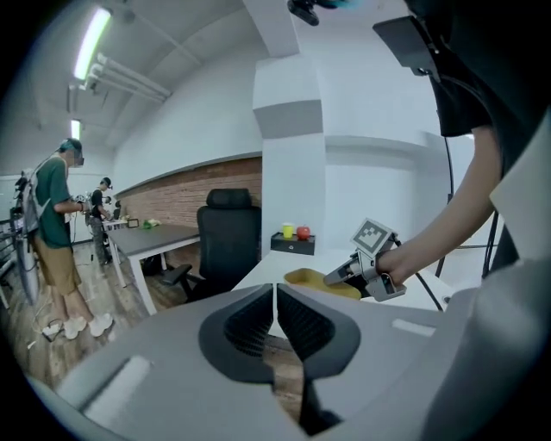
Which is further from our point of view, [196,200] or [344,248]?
[196,200]

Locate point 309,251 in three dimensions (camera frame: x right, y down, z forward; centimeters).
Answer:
(17.5, 15.9, 65.7)

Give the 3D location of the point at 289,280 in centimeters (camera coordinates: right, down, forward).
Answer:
(3.4, 14.7, 30.3)

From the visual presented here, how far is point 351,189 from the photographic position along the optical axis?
84.4 centimetres

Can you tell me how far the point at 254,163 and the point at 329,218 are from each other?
0.755 meters

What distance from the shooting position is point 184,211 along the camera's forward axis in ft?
4.552

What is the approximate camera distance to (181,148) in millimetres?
1133

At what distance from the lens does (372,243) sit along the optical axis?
0.217 metres

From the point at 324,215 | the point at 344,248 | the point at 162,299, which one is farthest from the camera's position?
the point at 162,299

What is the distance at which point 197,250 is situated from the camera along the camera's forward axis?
1386 millimetres

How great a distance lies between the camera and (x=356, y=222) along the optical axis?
2.818ft

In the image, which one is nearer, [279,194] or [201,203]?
[279,194]

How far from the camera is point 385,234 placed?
20.2 centimetres

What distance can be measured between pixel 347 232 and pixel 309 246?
42.4cm

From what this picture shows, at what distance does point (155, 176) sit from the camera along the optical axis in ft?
4.409

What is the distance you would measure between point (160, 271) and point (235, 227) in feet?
5.847

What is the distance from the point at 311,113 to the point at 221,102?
3.116 feet

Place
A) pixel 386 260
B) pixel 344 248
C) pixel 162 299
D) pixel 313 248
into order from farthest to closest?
1. pixel 162 299
2. pixel 344 248
3. pixel 313 248
4. pixel 386 260

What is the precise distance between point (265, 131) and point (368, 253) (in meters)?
0.891

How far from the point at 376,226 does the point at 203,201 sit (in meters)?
1.451

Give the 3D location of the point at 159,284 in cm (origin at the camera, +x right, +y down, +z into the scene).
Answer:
(-150.7, 84.6, 126.3)

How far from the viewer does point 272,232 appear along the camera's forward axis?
865 millimetres

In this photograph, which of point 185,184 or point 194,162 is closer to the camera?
point 194,162
